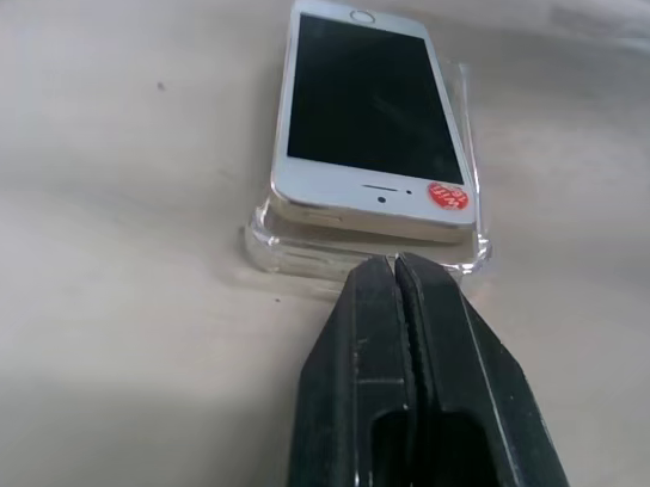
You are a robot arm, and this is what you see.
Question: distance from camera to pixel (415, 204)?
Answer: About 112 mm

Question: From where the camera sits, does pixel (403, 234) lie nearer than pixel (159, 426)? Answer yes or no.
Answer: No

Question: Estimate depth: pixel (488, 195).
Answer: About 134 mm

